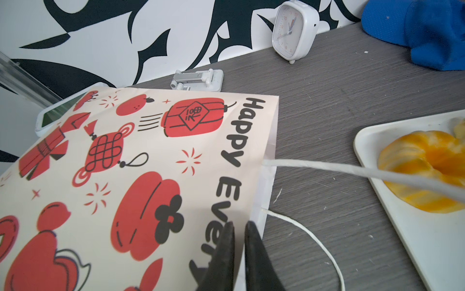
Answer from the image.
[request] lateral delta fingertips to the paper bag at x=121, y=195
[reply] Close to 3.8 in to the left.
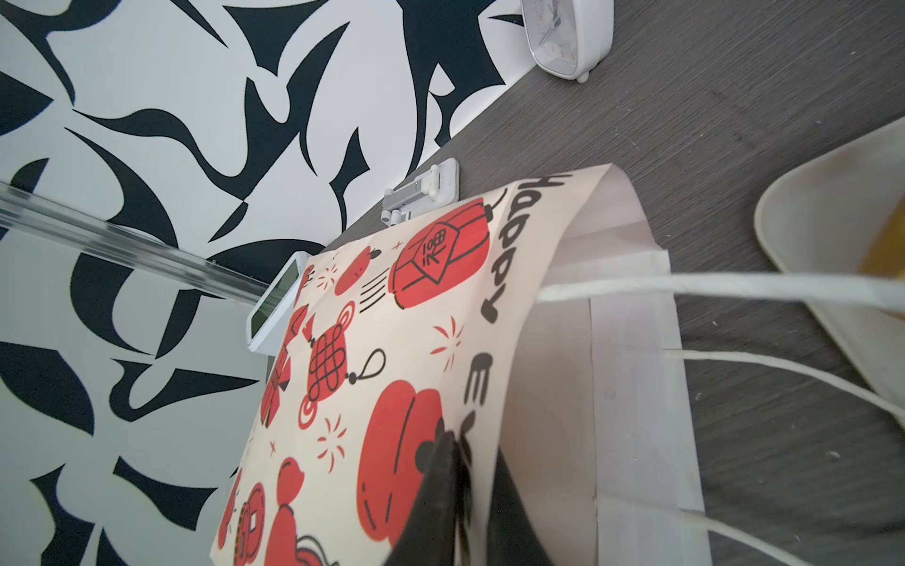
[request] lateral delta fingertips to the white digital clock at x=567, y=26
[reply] Close to 3.9 in to the right.
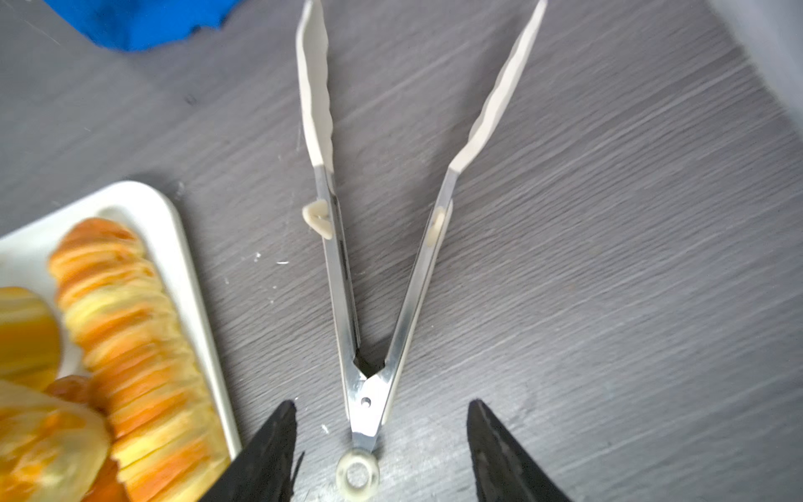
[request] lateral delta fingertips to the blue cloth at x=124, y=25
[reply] Close to 6.5 in to the left.
